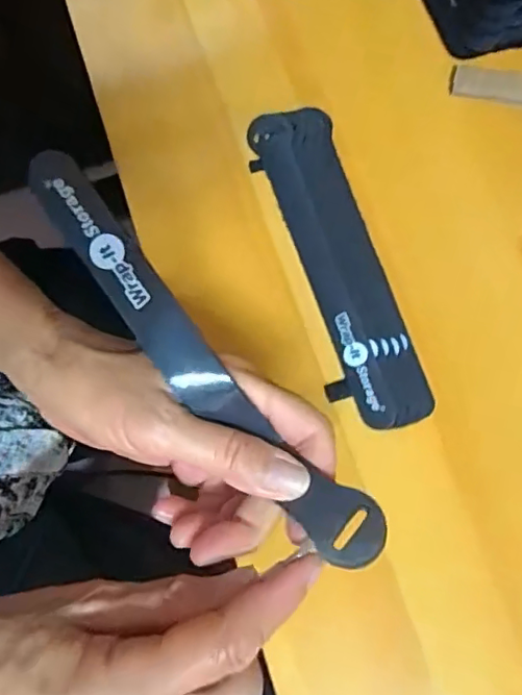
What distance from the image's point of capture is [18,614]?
0.21 meters

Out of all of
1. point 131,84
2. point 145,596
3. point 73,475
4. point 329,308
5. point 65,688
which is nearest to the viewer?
point 65,688

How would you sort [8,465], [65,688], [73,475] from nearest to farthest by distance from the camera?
1. [65,688]
2. [8,465]
3. [73,475]

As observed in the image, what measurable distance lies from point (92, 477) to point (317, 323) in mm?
291

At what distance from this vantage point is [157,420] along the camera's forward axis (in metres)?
0.22

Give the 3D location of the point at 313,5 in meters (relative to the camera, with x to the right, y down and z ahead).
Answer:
(0.035, -0.232, 0.406)

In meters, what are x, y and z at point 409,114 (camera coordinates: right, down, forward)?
(0.096, -0.150, 0.383)

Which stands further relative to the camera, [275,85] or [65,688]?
[275,85]

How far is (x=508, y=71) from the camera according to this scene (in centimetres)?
38.0

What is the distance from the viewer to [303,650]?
30.0 cm

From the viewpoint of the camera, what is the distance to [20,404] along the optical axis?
330 mm

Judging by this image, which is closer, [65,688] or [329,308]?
[65,688]

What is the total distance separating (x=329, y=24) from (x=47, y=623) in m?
0.39

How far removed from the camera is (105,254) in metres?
0.22

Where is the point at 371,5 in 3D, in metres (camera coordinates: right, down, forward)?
(0.074, -0.230, 0.402)

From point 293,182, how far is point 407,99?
0.10 meters

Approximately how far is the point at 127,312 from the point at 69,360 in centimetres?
3.3

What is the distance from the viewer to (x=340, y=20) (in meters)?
0.40

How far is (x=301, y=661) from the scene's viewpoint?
29.8 centimetres

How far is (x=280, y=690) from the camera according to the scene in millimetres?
292

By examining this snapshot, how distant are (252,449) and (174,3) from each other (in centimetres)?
33.1

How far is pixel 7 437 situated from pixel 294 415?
0.17 metres

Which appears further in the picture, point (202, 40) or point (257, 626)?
point (202, 40)
